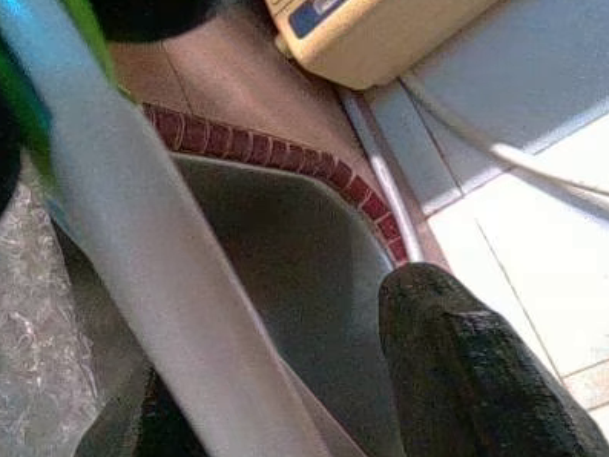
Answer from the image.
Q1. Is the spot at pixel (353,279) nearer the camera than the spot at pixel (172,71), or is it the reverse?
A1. spot at pixel (172,71)

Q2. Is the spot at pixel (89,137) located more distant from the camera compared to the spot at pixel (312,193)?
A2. no

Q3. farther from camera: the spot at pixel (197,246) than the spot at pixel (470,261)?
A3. no

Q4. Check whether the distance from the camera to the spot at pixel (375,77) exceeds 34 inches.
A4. no

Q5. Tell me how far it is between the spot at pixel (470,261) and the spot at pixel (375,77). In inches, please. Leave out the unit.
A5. 6.7

